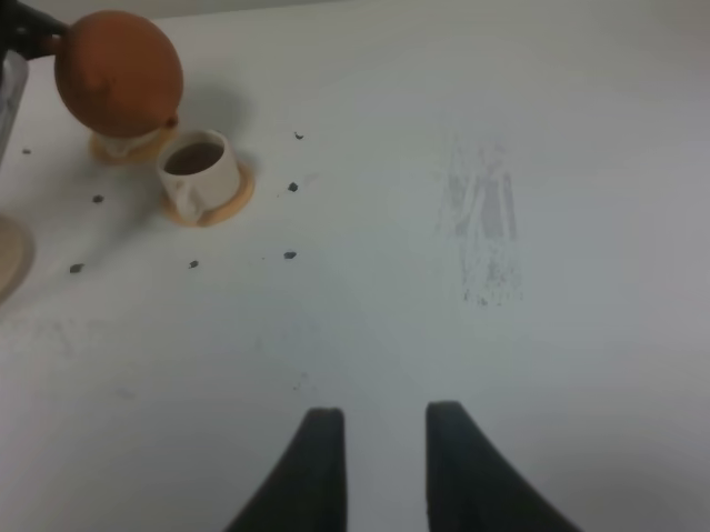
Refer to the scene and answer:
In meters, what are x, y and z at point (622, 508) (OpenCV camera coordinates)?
(0.138, 0.124, 0.347)

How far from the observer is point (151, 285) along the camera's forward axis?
0.48 m

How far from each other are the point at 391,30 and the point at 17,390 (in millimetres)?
464

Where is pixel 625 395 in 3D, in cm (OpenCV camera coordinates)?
(15.6, 7.5, 39.0)

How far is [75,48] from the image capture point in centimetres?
41.9

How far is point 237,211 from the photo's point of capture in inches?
20.59

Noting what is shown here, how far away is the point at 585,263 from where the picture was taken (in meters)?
0.45

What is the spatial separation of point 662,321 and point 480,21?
0.37 metres

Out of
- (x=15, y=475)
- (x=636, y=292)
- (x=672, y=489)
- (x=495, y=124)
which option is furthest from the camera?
(x=495, y=124)

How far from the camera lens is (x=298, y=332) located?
44.4 centimetres

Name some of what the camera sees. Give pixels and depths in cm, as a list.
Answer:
- teapot [119,71]: 43.6 cm

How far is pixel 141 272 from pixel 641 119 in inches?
15.99

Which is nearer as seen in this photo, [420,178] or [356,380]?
[356,380]

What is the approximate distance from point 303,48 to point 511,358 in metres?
0.40

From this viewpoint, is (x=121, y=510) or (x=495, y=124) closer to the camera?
(x=121, y=510)

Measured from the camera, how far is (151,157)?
0.58 m

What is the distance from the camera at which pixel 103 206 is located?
0.55m

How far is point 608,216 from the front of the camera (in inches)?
18.85
